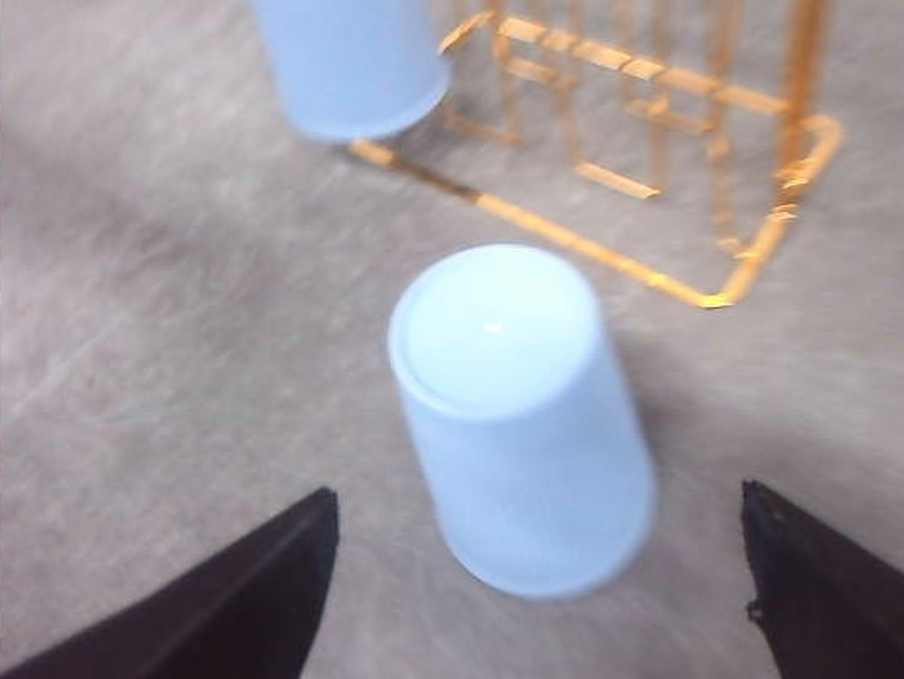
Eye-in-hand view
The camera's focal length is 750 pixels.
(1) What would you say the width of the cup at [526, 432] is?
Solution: 6.4 centimeters
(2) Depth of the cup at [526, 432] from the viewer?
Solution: 19.2 centimeters
